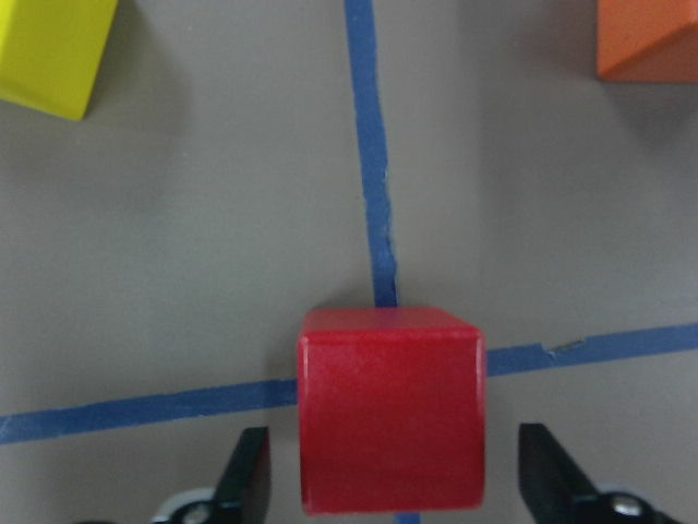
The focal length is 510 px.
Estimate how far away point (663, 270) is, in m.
0.190
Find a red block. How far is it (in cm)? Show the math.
Pixel: (390, 377)
Edge pixels: (300, 412), (484, 407)
Apparent span = √((484 − 300)² + (412 − 407)²) = 184 px
Actual span ≈ 4.9 cm
Distance from the camera = focal length × actual span / apparent span = 510 × 4.9 / 184 = 13.6 cm
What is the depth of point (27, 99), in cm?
14.2
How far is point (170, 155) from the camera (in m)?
0.174
